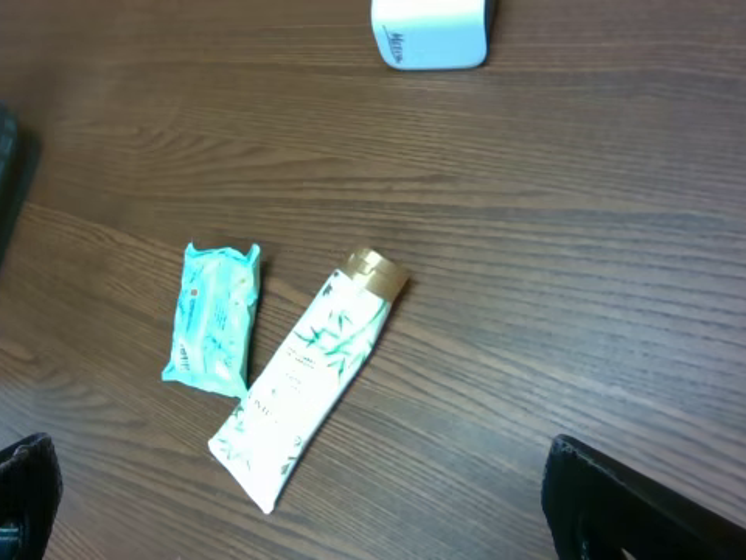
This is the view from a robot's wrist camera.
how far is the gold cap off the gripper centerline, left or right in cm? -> 5 cm to the right
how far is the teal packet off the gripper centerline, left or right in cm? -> 7 cm to the left
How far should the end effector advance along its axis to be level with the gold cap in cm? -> 26 cm
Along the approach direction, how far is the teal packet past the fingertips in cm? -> 31 cm
